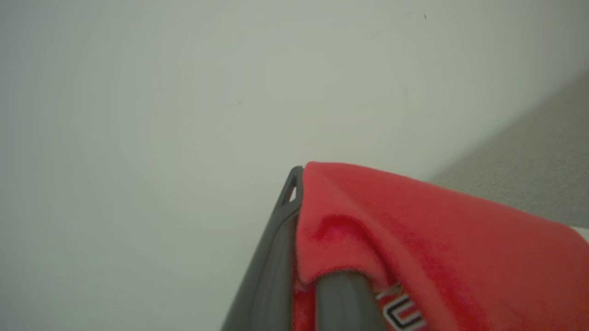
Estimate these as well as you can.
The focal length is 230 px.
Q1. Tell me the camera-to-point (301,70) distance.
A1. 34.4 centimetres

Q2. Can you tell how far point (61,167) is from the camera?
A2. 30.2 centimetres

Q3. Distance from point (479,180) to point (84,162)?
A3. 52.3 centimetres

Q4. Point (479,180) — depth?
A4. 26.7 centimetres

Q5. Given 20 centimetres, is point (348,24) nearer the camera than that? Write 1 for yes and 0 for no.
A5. 0

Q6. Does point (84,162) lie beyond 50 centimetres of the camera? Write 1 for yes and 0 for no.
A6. 0

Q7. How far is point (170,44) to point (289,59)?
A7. 16.2 centimetres

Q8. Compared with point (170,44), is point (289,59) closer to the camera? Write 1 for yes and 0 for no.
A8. 0

